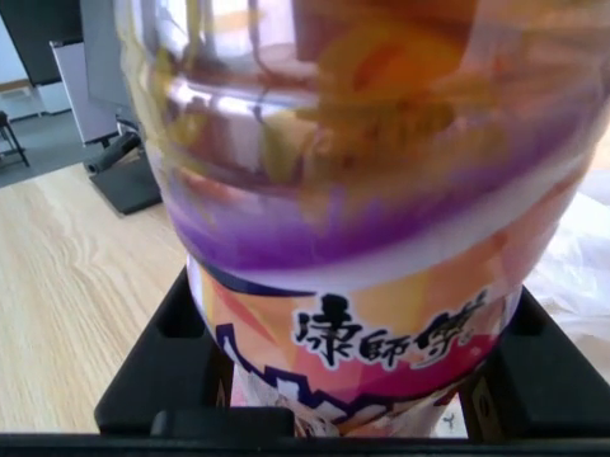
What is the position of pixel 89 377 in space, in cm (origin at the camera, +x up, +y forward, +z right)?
(-11.0, 30.3, -15.8)

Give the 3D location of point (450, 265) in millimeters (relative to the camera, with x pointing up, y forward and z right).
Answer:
(-5, 60, 21)

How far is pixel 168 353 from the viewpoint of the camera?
8.0 centimetres

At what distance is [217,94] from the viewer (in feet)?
0.17

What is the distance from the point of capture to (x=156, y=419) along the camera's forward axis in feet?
0.21

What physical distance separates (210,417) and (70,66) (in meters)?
1.14

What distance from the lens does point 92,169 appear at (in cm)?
73.6

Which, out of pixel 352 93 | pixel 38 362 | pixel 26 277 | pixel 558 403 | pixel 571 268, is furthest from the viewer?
pixel 26 277

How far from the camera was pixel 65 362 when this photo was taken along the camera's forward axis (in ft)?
1.06

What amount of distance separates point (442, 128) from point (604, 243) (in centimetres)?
21.2

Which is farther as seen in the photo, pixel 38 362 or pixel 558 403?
pixel 38 362

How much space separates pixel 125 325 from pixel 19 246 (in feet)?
0.98

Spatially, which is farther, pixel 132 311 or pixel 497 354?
pixel 132 311

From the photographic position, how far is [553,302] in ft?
0.76

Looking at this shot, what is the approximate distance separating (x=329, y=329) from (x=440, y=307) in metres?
0.02

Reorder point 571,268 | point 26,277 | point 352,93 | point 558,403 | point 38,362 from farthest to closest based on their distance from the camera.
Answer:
point 26,277
point 38,362
point 571,268
point 558,403
point 352,93

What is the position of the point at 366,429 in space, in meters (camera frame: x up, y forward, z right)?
(-0.038, 0.078, 0.012)

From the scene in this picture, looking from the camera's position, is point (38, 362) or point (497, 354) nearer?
point (497, 354)

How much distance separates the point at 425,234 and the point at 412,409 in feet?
0.13

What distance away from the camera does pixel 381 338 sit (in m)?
0.07

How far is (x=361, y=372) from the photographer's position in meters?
0.07

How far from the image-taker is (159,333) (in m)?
0.09

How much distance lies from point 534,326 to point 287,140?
0.07 metres
